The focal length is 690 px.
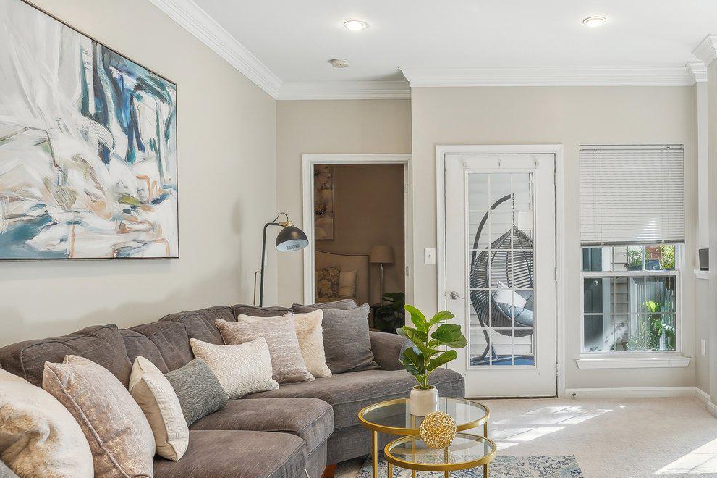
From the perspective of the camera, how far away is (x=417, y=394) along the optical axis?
2.84m

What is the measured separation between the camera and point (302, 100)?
19.9 ft

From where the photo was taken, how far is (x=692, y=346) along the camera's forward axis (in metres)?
5.01

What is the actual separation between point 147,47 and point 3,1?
3.74 feet

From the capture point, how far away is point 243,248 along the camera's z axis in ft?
17.2

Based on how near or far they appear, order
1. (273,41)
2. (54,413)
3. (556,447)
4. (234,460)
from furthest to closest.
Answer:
(273,41) > (556,447) > (234,460) > (54,413)

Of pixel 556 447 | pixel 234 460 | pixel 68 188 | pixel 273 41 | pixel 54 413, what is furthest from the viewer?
pixel 273 41

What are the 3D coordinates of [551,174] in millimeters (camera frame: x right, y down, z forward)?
(1518, -506, 5256)

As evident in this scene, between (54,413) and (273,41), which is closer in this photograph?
(54,413)

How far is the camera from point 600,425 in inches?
169

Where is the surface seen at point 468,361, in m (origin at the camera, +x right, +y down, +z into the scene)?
(0.88, 0.97, 5.35)

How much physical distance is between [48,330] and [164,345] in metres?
0.46

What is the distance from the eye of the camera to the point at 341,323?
14.1 feet

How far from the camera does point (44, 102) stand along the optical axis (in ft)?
9.74

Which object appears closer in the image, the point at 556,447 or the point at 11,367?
the point at 11,367

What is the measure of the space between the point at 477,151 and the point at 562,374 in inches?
73.9

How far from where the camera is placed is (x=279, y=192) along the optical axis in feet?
19.8

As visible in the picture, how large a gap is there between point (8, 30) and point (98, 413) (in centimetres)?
145

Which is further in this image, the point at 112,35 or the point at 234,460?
the point at 112,35

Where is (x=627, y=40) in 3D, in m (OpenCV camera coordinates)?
(1.82, -1.34, 4.49)

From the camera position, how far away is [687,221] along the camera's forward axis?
502 centimetres

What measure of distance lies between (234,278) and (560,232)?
243 centimetres

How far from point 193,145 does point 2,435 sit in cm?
273
